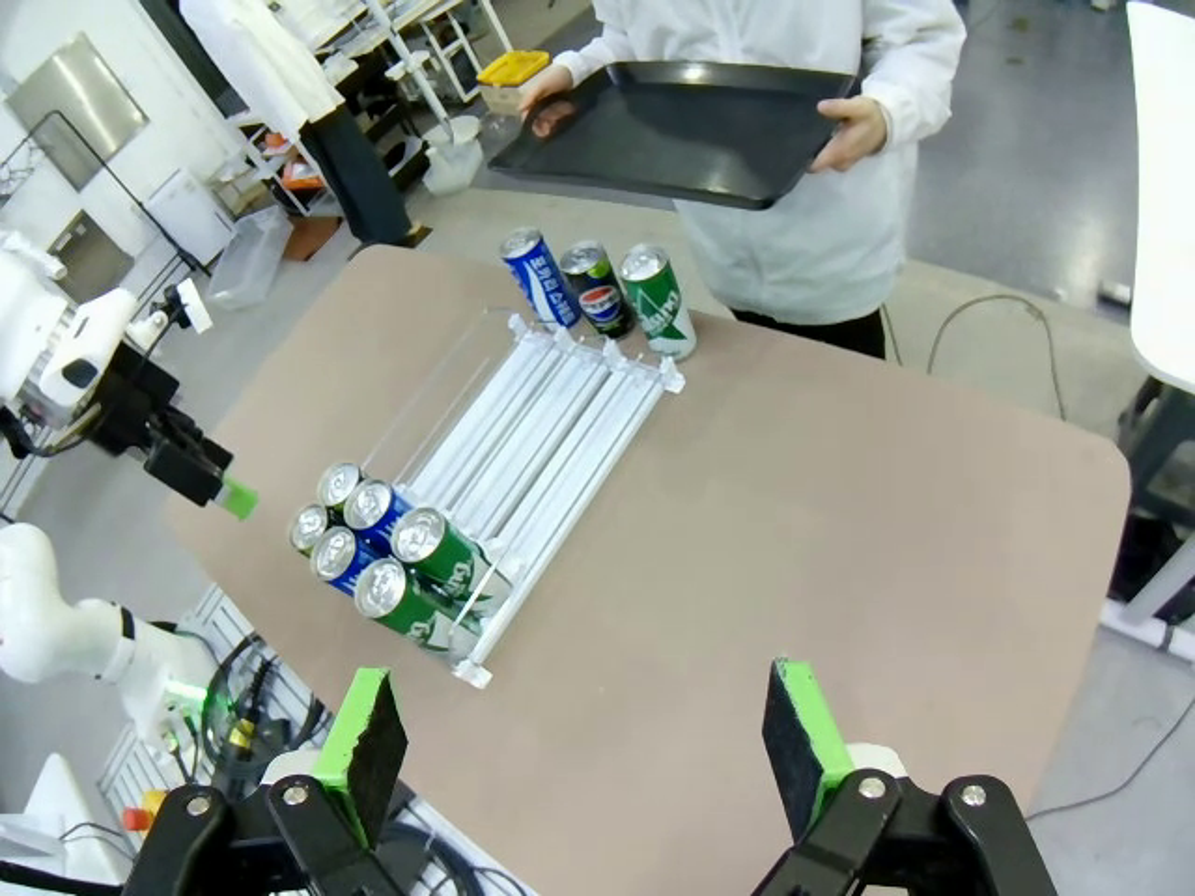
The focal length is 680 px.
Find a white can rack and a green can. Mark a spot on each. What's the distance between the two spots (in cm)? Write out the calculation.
White can rack: pixel (529, 411), depth: about 76.5 cm
Green can: pixel (424, 540), depth: about 54.3 cm
Difference across the image: about 13.7 cm
Depth difference = 76.5 - 54.3 = 22.2 cm
Total distance = sqrt(difference across the image^2 + depth difference^2) = sqrt(13.7^2 + 22.2^2) = 26.1 cm
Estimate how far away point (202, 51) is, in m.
3.219
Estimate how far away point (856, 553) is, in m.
0.557
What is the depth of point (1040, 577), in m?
0.483
